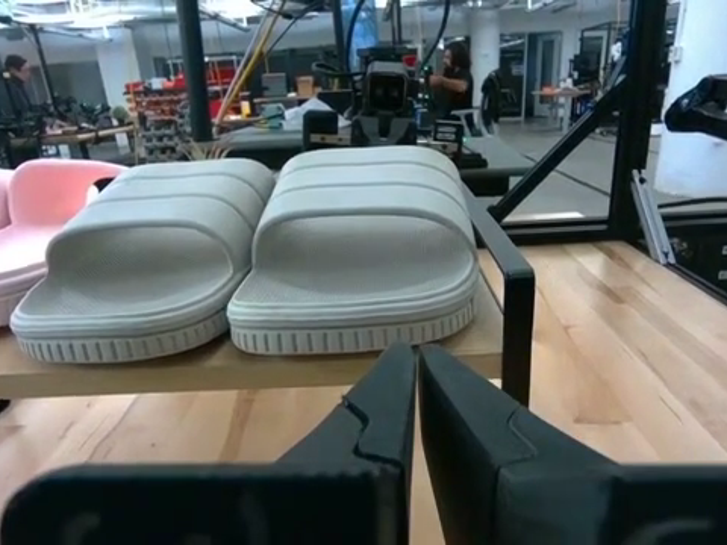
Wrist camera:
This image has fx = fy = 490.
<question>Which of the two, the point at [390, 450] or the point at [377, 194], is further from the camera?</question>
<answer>point at [377, 194]</answer>
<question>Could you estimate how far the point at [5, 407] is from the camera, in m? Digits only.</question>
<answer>0.392</answer>
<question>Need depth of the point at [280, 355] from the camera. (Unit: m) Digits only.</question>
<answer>0.196</answer>
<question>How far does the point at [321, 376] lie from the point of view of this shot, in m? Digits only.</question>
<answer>0.191</answer>
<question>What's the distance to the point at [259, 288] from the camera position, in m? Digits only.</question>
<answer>0.204</answer>
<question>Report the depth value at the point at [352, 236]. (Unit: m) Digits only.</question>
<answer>0.211</answer>
